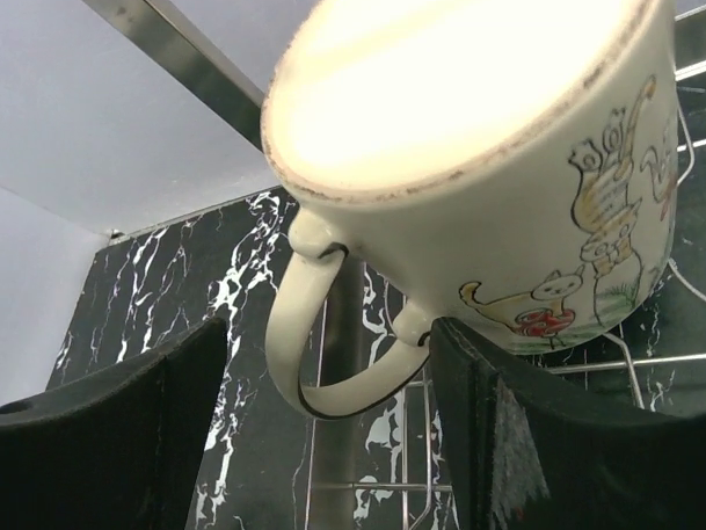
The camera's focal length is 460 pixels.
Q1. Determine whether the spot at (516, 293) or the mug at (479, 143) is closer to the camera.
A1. mug at (479, 143)

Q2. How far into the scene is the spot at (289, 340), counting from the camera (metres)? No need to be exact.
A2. 0.12

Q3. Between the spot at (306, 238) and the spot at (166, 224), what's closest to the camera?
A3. spot at (306, 238)

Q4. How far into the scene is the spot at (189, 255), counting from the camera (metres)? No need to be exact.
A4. 0.42

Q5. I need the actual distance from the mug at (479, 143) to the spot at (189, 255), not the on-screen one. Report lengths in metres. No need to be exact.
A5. 0.38

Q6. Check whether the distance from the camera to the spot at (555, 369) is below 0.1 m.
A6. no

